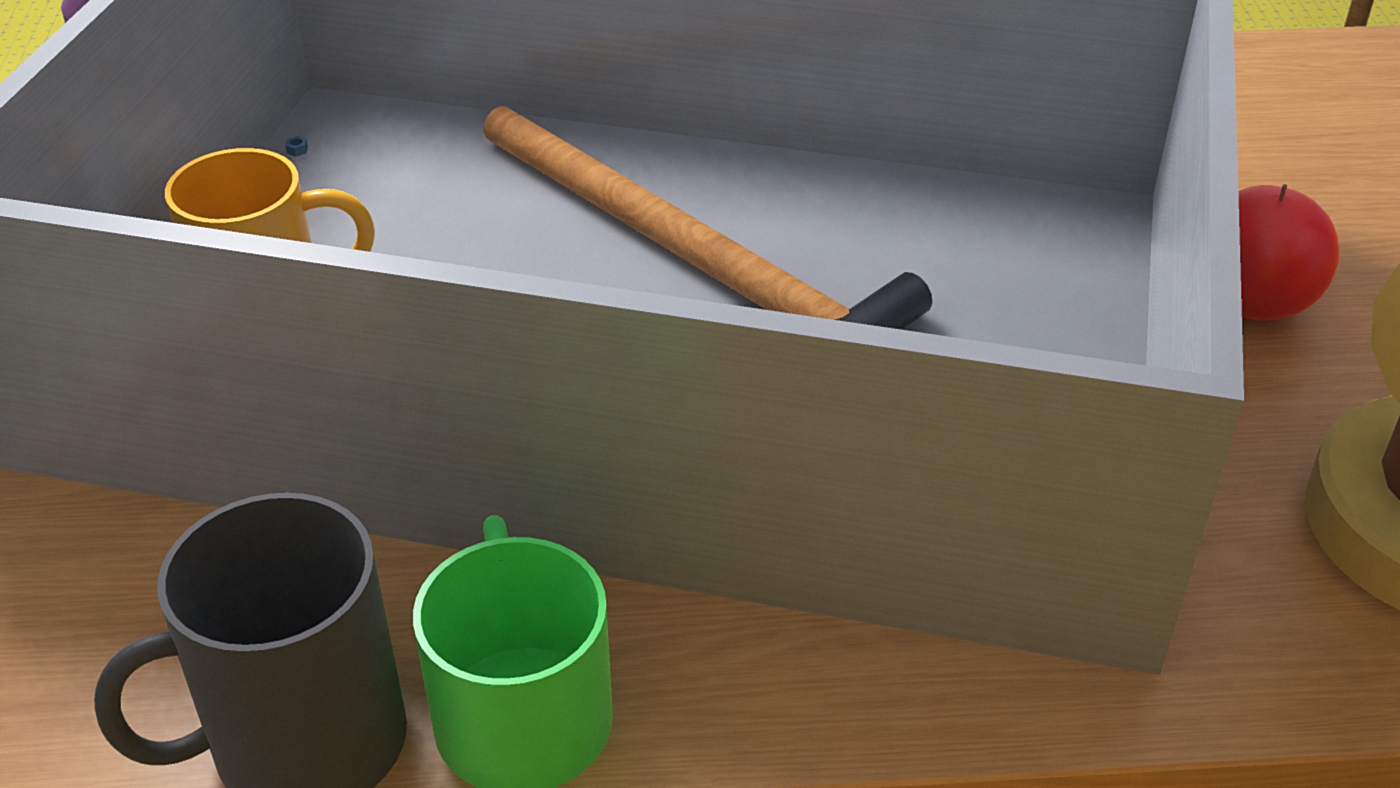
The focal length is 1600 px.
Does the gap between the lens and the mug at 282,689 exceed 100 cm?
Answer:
nope
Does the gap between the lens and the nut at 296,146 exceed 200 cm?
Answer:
nope
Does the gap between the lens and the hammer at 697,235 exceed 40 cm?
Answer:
yep
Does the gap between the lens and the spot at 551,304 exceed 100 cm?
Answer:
nope
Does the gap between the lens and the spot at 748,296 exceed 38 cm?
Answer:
yep
